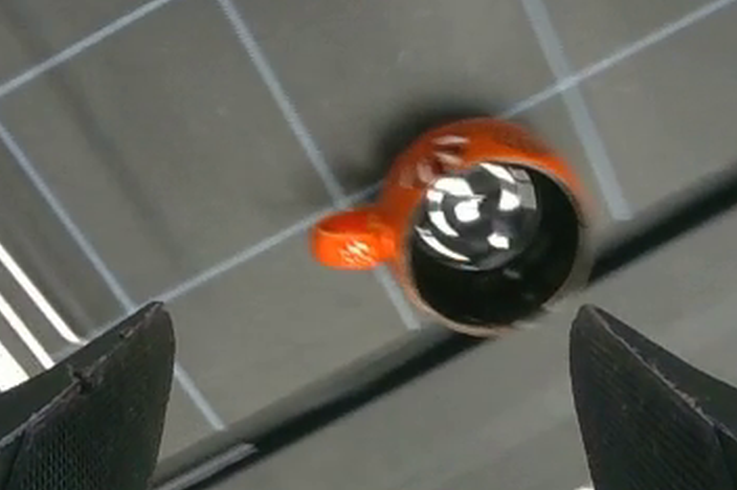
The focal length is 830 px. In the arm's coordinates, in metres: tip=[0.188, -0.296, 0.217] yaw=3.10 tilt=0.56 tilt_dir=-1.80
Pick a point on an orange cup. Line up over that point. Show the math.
Orange cup: pixel (474, 298)
Spot straight below the gripper: (315, 110)
Gap right in the image ≈ 0.060 m
Gap up in the image ≈ -0.071 m
Image right, in the arm's axes = (cos(yaw), sin(yaw)) = (cos(3.10), sin(3.10)) = (-0.999, 0.042)
Image up, in the arm's axes = (-sin(yaw), cos(yaw)) = (-0.042, -0.999)
Move = gap right × image right + gap up × image up = 0.060 × (-0.999, 0.042) + (-0.071) × (-0.042, -0.999) = (-0.057, 0.073) m
Goal = tip + move = (0.188, -0.296) + (-0.057, 0.073) = (0.131, -0.223) m
Length of the move = √((-0.057)² + 0.073²) = 0.093 m
Already lined up (within 0.02 m)? 0.093 ≥ 0.02, so no
